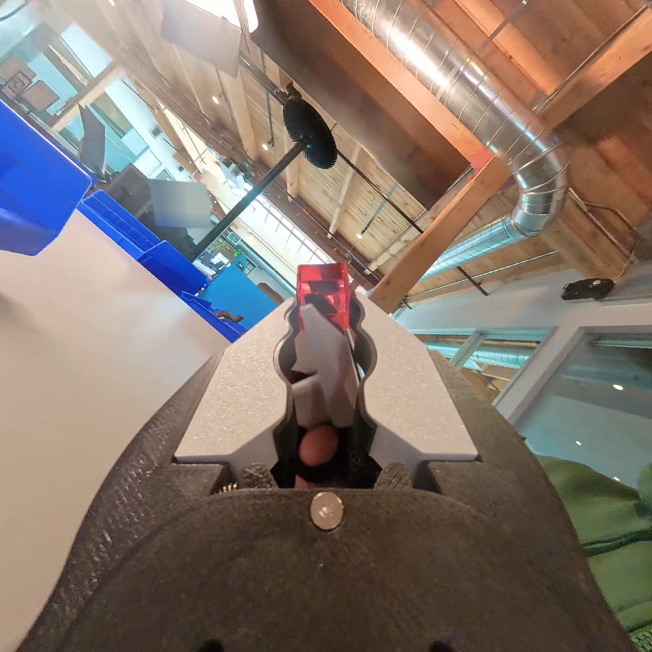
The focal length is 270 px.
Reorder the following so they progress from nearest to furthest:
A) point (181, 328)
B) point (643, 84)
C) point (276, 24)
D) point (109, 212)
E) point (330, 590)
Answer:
point (330, 590) < point (181, 328) < point (109, 212) < point (643, 84) < point (276, 24)

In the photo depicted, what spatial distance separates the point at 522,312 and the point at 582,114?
1.573 meters

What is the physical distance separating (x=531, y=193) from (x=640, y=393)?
130.5 centimetres

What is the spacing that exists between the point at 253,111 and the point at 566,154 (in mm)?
5083

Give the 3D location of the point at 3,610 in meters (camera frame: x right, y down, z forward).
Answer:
(-0.098, 0.086, 0.083)

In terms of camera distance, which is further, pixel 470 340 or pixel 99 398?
pixel 470 340

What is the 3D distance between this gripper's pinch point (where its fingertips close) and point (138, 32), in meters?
7.237

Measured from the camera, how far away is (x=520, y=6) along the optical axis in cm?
167.8

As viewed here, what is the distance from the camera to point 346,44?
2.069 metres

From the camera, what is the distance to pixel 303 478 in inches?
5.96

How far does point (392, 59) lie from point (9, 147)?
2582 mm

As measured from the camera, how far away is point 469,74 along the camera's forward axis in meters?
1.523

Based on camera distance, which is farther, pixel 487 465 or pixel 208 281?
pixel 208 281

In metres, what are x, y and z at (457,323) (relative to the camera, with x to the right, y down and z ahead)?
(1.760, -0.029, 3.649)

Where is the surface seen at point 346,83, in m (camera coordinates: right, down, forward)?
(0.159, -1.845, 2.077)

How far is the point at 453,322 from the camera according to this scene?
12.521 feet

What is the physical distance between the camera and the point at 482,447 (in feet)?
0.212

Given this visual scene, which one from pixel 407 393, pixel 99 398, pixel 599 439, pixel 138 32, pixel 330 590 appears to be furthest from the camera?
pixel 138 32

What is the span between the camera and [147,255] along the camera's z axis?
0.623 metres

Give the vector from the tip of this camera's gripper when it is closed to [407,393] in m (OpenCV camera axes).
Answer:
(0.023, 0.036, -0.074)

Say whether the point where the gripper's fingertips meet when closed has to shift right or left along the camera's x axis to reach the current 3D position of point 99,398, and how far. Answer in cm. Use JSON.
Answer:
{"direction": "left", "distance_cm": 15.3}

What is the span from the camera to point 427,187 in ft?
6.992

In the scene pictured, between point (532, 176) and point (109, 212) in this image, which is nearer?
point (109, 212)

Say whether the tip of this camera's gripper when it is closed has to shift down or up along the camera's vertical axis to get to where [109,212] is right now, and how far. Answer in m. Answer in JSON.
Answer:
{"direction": "up", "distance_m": 0.275}

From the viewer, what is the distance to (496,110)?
1.550 meters

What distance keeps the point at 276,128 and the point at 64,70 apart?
321.1 centimetres

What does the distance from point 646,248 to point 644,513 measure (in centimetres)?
278.3
